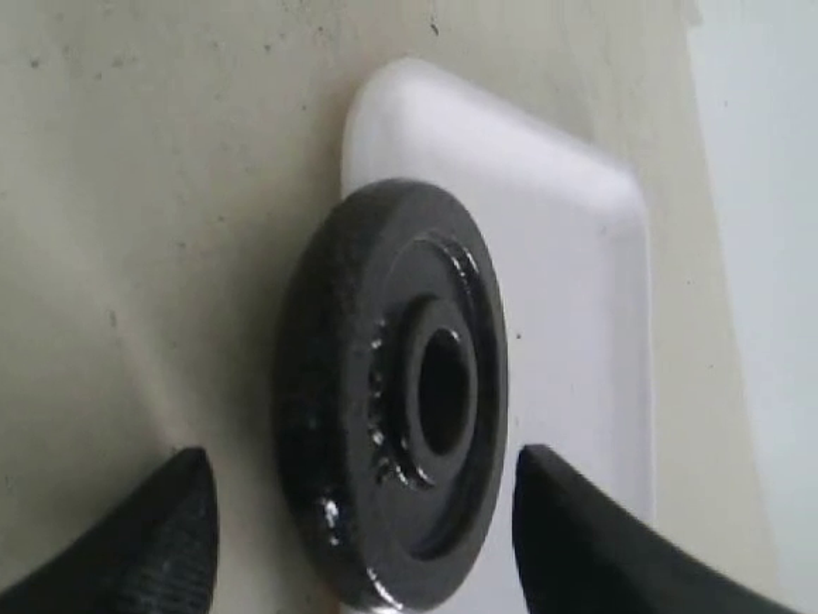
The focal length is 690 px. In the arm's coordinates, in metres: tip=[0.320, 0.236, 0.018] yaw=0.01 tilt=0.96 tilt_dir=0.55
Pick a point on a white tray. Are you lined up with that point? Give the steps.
White tray: at (559, 212)
Where the gripper would land if lowered straight down: (357, 493)
Gap right in the picture ≈ 0.147 m
Gap up in the picture ≈ 0.080 m
Picture right, in the arm's axes = (cos(yaw), sin(yaw)) = (cos(0.01), sin(0.01)) = (1.000, 0.010)
Picture up, in the arm's axes = (-sin(yaw), cos(yaw)) = (-0.010, 1.000)
Move = gap right * picture right + gap up * picture up = 0.147 * (1.000, 0.010) + 0.080 * (-0.010, 1.000) = (0.146, 0.081) m
Goal = tip + move = (0.320, 0.236) + (0.146, 0.081) = (0.466, 0.317) m
Distance to move = sqrt(0.146^2 + 0.081^2) = 0.167 m
Lined up (within 0.02 m)? 0.167 >= 0.02, so no
